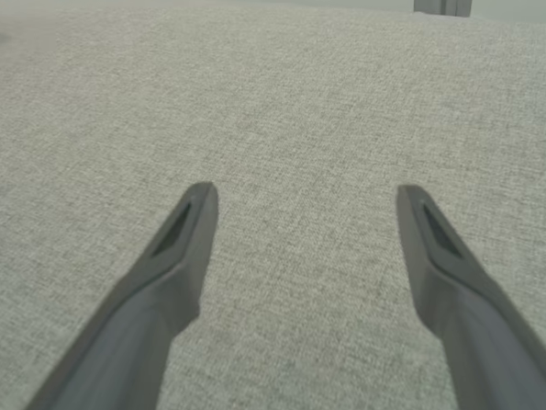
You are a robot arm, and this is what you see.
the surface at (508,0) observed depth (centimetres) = 52.1
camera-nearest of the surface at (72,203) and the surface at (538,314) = surface at (538,314)
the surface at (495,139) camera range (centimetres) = 18.7
